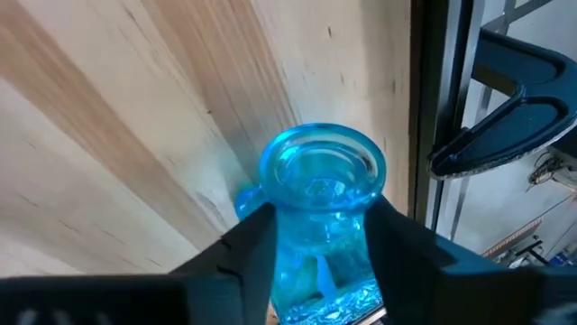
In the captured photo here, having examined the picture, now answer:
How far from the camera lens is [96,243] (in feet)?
0.42

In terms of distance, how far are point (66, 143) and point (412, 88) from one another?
0.16 m

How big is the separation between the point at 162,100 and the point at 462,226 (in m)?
3.55

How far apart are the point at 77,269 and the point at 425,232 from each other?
148 mm

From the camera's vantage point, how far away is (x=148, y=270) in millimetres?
152

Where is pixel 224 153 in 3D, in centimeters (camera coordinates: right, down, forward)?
(-3.1, -0.4, 12.9)

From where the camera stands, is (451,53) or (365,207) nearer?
(365,207)

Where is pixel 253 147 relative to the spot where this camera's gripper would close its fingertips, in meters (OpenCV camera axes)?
(-0.029, -0.026, 0.025)

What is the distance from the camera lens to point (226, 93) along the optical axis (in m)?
0.11

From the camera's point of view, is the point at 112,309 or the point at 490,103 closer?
the point at 112,309

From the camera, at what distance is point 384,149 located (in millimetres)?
178

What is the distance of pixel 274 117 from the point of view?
0.424 feet

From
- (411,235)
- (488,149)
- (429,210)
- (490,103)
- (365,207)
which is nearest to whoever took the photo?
(411,235)

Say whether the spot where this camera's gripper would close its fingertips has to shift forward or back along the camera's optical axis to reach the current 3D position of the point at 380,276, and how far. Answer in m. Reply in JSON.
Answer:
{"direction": "back", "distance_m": 0.021}

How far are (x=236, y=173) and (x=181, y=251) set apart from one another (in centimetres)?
5.5

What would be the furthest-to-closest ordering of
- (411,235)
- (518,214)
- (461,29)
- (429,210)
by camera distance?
(518,214) > (429,210) > (461,29) > (411,235)

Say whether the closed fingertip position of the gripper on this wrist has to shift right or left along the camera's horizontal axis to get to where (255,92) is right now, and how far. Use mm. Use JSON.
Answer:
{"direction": "left", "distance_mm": 26}

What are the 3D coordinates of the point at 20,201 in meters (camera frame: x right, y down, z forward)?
(-0.098, 0.014, 0.103)

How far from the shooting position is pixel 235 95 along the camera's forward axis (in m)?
0.12

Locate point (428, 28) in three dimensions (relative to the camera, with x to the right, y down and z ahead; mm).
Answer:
(59, -59, 128)

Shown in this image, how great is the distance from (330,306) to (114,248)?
101mm

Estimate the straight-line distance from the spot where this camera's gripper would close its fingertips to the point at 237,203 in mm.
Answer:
57

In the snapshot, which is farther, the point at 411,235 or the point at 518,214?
the point at 518,214

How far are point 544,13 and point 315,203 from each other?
6.624 feet

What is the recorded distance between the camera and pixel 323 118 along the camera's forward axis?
0.466 ft

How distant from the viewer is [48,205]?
0.11 meters

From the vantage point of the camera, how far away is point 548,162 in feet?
9.82
